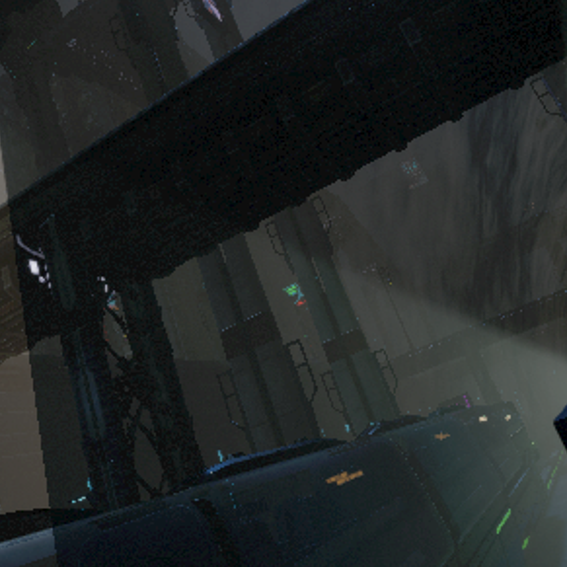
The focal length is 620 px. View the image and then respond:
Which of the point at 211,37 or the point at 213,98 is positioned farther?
the point at 211,37

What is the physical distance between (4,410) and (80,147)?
4702 centimetres

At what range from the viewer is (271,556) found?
9188 millimetres

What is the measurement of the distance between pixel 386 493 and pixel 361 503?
1372mm

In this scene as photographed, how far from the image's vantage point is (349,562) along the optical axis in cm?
1527

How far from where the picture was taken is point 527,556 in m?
26.2

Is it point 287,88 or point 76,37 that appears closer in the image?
point 287,88

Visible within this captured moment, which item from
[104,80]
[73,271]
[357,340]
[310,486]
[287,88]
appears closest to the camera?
[287,88]

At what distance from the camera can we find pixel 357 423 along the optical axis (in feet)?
105

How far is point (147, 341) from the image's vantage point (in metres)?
16.6

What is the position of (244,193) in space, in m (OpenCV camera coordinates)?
(-0.86, -1.96, 13.13)

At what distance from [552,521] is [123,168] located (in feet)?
93.4

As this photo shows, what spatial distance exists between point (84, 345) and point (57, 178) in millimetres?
3829

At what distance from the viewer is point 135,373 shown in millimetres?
14977

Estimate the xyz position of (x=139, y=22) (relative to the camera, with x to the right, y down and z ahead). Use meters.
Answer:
(-6.60, -11.93, 26.96)

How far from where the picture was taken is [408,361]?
216 ft

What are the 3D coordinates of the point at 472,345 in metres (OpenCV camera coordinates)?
(18.65, 5.86, 64.73)

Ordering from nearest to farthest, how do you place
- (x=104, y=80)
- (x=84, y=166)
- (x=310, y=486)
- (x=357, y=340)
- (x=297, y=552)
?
(x=297, y=552) → (x=84, y=166) → (x=310, y=486) → (x=357, y=340) → (x=104, y=80)

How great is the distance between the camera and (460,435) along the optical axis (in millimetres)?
22537

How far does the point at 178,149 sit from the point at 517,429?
24.6 m

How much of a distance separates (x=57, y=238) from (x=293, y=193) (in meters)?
5.83

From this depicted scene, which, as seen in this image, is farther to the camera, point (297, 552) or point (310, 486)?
point (310, 486)

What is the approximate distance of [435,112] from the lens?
12760 mm
